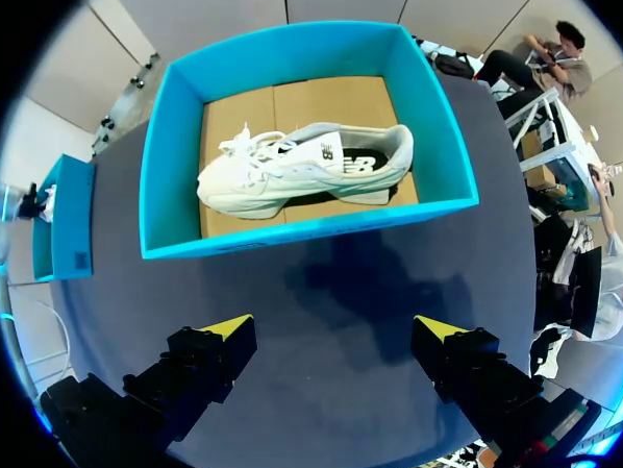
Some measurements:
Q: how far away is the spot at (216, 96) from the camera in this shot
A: It's about 33.1 centimetres away.
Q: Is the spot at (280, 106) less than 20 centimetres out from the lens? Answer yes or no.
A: No.
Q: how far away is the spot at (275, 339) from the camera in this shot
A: Somewhere near 31.7 centimetres.
